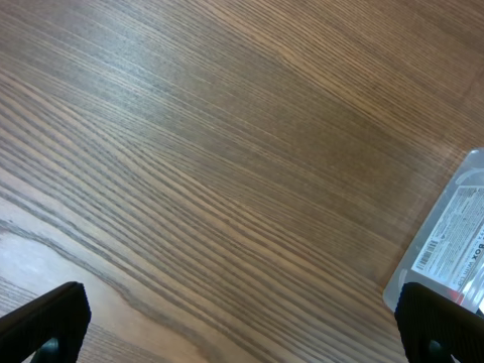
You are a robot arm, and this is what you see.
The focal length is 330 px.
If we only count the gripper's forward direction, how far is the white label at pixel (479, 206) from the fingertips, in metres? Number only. 0.135
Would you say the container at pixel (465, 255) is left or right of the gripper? right
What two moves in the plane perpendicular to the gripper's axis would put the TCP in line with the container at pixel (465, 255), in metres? right by 0.152, down by 0.071
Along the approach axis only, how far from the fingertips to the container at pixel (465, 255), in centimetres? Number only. 10.8
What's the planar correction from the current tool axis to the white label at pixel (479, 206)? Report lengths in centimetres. right by 17.1, down by 4.8
